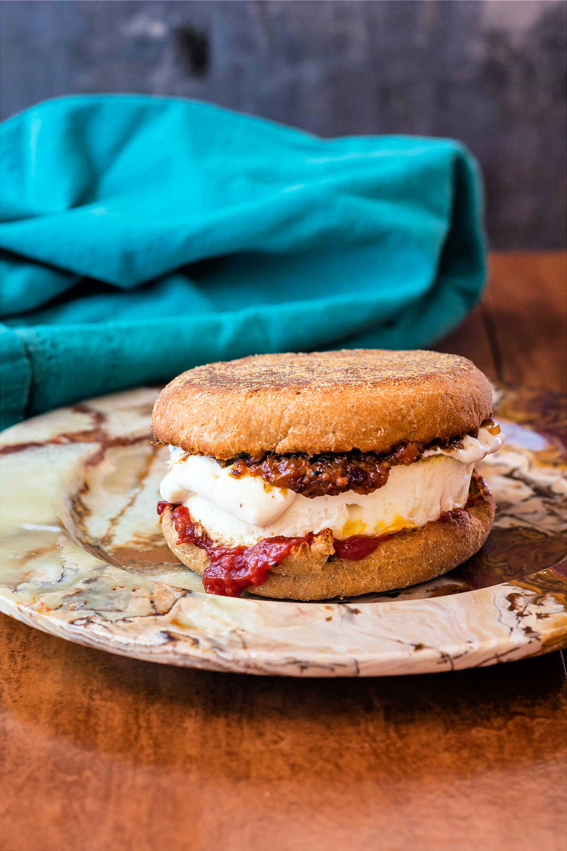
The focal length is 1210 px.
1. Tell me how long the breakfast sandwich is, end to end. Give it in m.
about 0.093 metres
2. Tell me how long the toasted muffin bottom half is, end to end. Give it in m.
about 0.083 metres
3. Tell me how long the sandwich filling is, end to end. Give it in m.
about 0.094 metres
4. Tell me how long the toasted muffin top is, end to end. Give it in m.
about 0.092 metres
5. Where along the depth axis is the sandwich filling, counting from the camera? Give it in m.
about 0.332 metres
